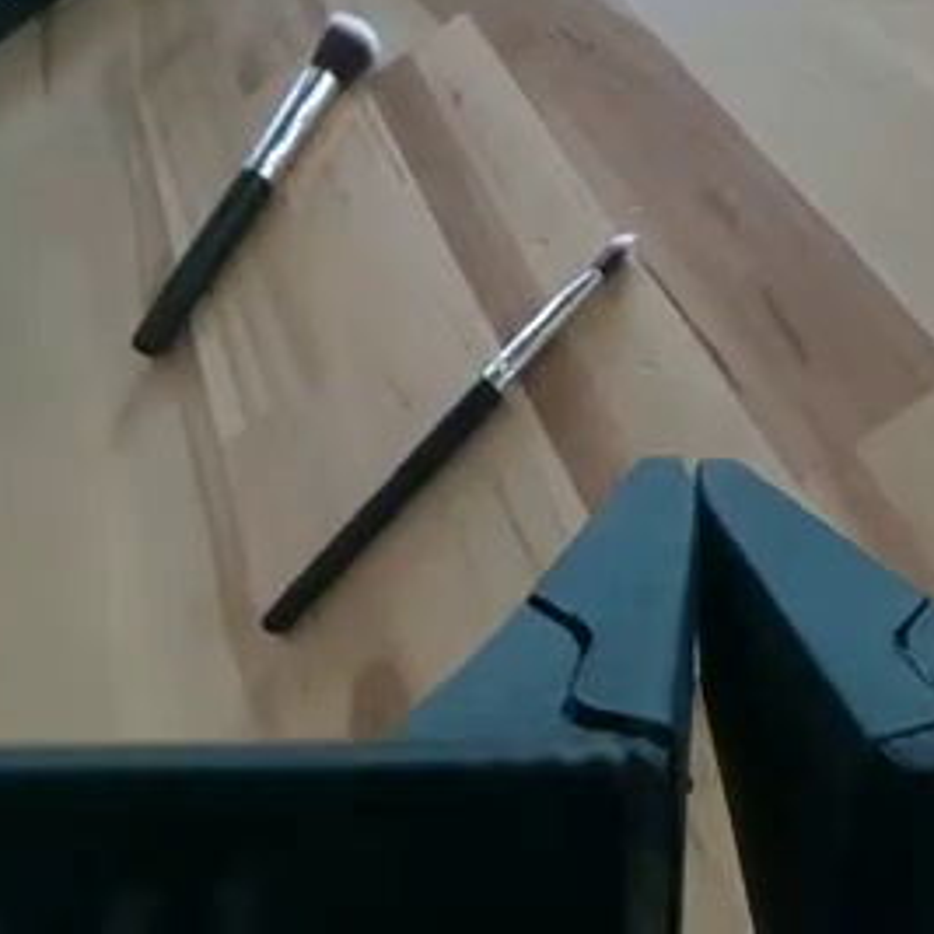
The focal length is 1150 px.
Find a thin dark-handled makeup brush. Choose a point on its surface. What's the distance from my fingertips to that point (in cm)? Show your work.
Where the fingertips would meet: pixel (714, 506), depth ~ 10.9 cm
Thin dark-handled makeup brush: pixel (348, 47), depth ~ 40.4 cm
Forward = object depth - fingertip depth = 40.4 - 10.9 = 29.5 cm
Right of the fingertips ~ -10.1 cm
Down from the fingertips ~ -11.2 cm
Total distance = sqrt(forward**2 + right**2 + down**2) = sqrt(29.5**2 + (-10.1)**2 + (-11.2)**2) = 33.1 cm
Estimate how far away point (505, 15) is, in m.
0.391
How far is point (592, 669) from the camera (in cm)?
6.6
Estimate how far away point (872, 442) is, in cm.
24.8
